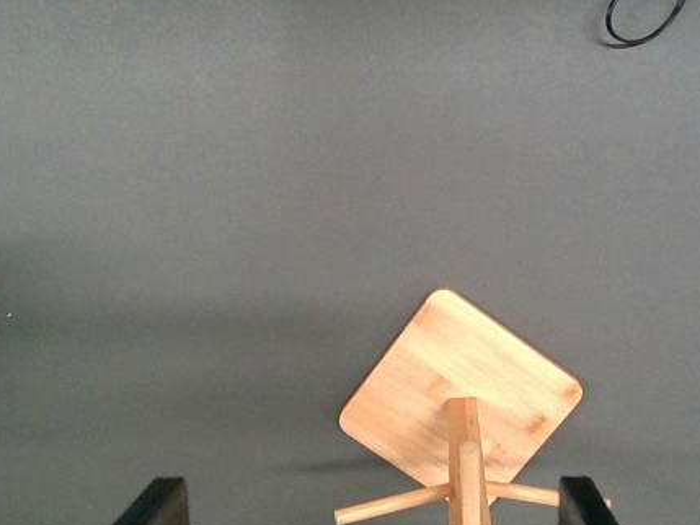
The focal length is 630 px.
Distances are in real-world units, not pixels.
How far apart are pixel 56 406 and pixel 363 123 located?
390mm

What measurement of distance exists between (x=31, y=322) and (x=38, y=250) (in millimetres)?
68

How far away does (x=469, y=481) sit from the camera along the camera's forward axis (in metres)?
0.333

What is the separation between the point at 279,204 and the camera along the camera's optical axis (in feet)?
1.792

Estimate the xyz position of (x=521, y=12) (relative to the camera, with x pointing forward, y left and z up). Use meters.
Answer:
(0.492, -0.136, 0.198)

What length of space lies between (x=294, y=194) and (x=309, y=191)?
0.042 ft

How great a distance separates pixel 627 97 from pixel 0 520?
704mm

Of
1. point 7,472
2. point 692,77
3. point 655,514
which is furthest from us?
point 7,472

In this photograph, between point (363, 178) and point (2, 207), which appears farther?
point (2, 207)

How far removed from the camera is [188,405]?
594mm

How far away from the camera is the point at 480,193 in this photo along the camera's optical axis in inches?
20.57

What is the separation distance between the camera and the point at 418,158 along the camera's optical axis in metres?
0.524

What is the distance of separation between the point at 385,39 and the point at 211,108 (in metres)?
0.155

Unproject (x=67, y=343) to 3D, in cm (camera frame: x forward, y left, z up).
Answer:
(59.6, 25.7, -7.4)

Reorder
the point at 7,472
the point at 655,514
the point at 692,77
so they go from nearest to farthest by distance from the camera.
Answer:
the point at 692,77 → the point at 655,514 → the point at 7,472

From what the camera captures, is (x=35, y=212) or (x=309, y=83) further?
(x=35, y=212)

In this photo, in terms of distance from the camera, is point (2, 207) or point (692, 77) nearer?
point (692, 77)

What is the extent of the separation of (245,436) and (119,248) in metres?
0.204

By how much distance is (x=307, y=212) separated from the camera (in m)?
0.544

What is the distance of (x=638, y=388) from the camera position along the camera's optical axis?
1.762ft

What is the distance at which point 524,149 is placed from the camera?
51.1 cm

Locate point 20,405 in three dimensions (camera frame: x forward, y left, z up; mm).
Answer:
(615, 309, -135)

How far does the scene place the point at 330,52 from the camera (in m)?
0.517
